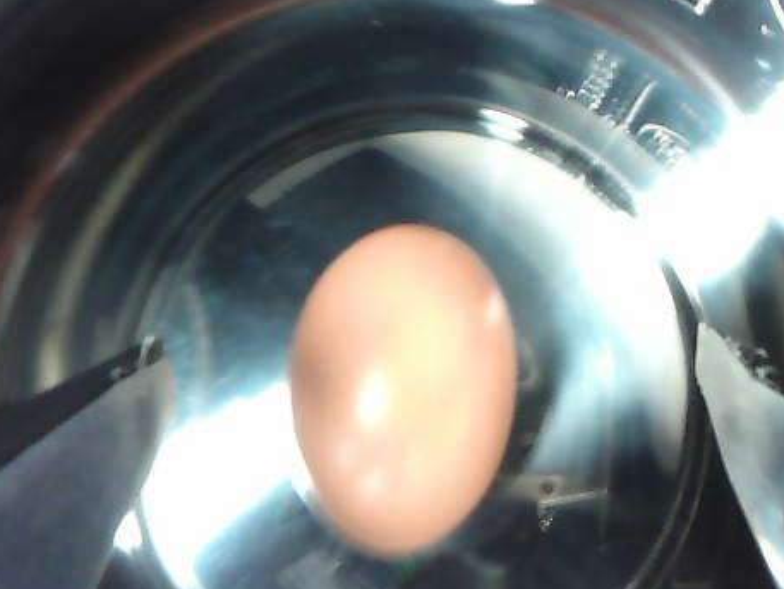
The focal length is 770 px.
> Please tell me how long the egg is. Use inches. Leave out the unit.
2.3
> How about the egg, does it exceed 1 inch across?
Yes.
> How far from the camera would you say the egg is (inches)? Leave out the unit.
4.9
